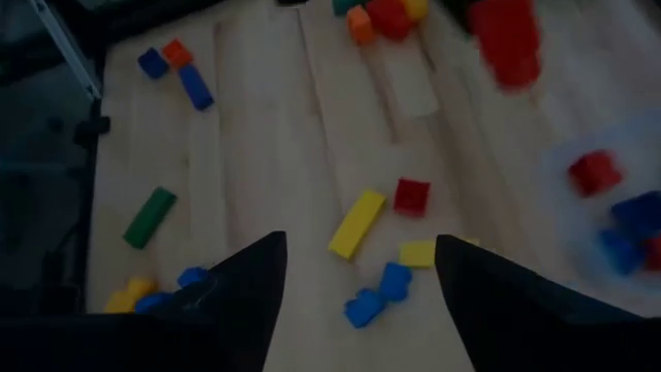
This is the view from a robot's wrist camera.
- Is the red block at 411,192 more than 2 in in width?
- No.
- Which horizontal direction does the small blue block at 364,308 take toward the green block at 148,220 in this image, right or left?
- Left.
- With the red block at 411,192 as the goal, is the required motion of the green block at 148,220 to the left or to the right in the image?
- Right.
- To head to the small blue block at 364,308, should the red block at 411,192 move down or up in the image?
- Down.
